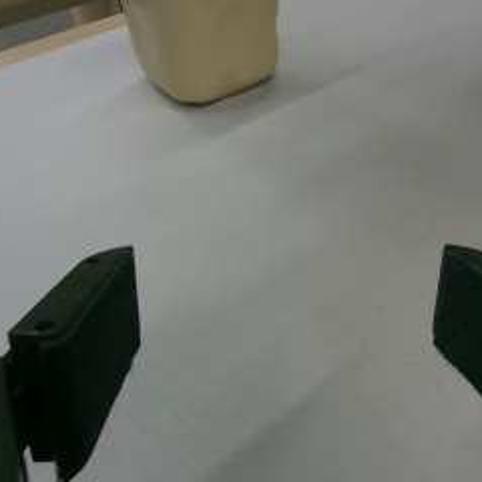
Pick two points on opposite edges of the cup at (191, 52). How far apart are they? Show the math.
Physical size ≈ 9.7 cm
Opposite edges: (135, 52), (278, 52)
Size in the image = 278 − 135 = 143 px
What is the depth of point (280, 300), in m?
0.184
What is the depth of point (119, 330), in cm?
8.9
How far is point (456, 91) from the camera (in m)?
0.288
